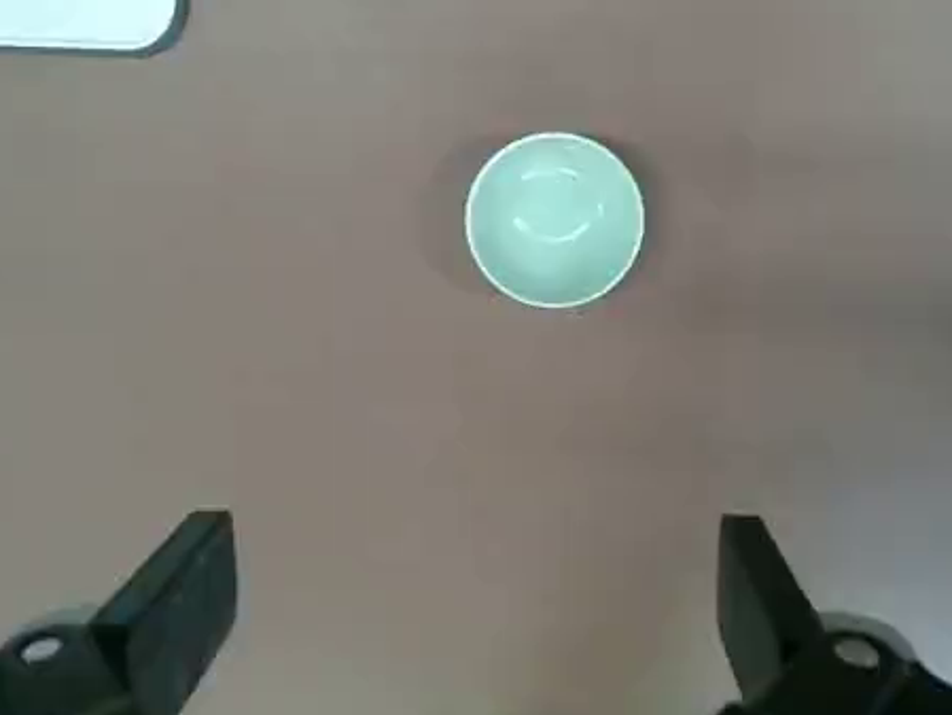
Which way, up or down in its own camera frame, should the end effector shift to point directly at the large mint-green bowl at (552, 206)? Up.
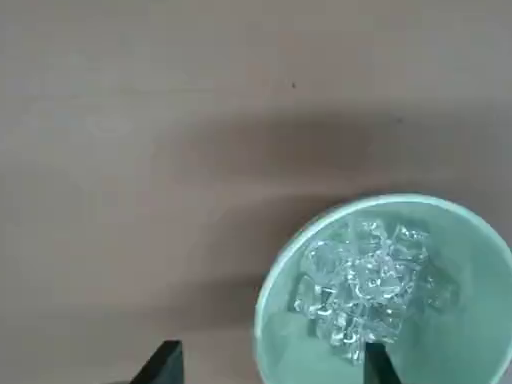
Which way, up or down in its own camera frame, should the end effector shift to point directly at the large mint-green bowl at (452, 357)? Down.
